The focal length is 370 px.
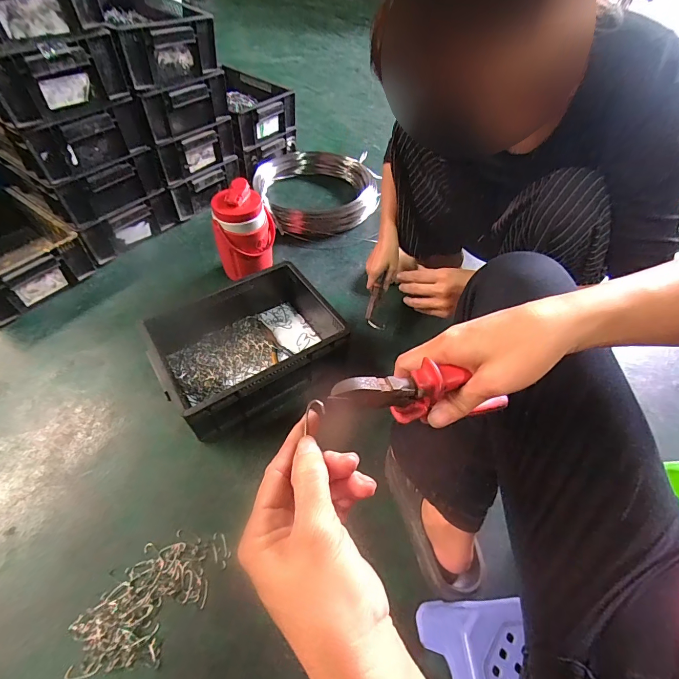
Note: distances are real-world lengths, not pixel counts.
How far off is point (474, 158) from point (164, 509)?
772mm

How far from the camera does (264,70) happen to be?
2038 millimetres

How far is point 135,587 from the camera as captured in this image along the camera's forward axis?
0.537 m

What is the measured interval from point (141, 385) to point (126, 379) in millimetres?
40

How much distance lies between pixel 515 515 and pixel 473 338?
0.785 ft

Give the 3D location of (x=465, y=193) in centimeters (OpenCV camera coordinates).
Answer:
(22.8, -26.5, 67.4)

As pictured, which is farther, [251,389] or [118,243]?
[118,243]

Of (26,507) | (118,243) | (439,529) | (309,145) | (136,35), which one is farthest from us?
(309,145)

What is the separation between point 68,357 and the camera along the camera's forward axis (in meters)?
0.799

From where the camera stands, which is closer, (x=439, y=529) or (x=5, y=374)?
(x=439, y=529)

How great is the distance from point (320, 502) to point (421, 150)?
62.5 centimetres

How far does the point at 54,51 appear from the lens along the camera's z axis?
67.2 cm

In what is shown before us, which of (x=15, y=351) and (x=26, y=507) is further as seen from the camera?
(x=15, y=351)

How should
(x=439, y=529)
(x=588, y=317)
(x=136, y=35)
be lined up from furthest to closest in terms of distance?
1. (x=136, y=35)
2. (x=439, y=529)
3. (x=588, y=317)

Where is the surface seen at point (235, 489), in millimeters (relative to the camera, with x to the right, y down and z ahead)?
(-180, 259, 644)

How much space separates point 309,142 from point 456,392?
4.882 feet

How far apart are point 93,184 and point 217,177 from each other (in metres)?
0.343

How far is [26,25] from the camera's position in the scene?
2.083 feet

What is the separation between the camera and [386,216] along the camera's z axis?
29.93 inches

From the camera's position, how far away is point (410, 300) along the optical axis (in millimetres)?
549

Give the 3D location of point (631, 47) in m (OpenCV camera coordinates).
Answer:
(0.323, -0.322, 0.411)

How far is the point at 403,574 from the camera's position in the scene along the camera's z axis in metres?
0.581

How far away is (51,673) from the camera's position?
48.2 centimetres
